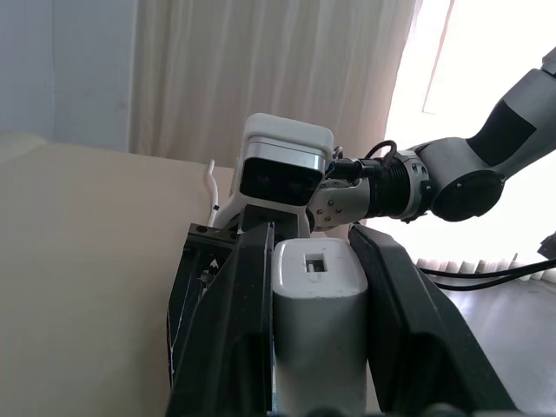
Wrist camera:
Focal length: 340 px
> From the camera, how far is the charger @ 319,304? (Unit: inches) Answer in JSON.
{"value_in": 2.8}
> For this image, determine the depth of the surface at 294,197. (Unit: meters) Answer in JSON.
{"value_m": 0.181}
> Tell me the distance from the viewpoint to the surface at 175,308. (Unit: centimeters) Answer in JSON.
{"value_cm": 15.8}
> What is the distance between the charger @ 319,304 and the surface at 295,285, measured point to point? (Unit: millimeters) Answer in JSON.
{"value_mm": 7}
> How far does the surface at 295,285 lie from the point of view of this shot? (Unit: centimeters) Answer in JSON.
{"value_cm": 7.5}
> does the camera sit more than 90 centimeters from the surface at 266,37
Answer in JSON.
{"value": true}
